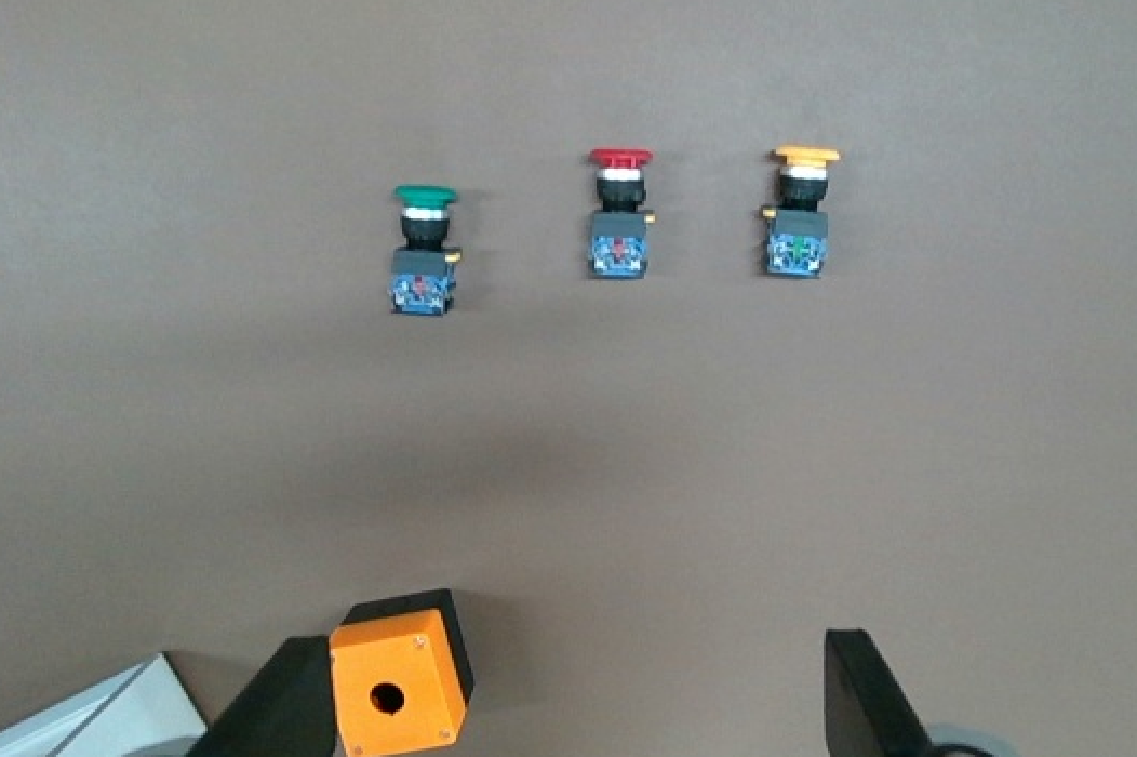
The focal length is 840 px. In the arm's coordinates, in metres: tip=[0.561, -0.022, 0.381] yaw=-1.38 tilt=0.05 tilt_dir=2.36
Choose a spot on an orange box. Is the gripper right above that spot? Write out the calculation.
Orange box: pixel (396, 682)
Where the gripper would land: (637, 348)
Offset right in the image ≈ -0.150 m
Offset up in the image ≈ -0.199 m
Image right, in the arm's axes = (cos(yaw), sin(yaw)) = (cos(-1.38), sin(-1.38)) = (0.190, -0.982)
Image up, in the arm's axes = (-sin(yaw), cos(yaw)) = (0.982, 0.190)
Move = offset right × image right + offset up × image up = -0.150 × (0.190, -0.982) + (-0.199) × (0.982, 0.190) = (-0.224, 0.109) m
Goal = tip + move = (0.561, -0.022) + (-0.224, 0.109) = (0.337, 0.087) m
Length of the move = √((-0.224)² + 0.109²) = 0.249 m
Lined up (within 0.02 m)? 0.249 ≥ 0.02, so no
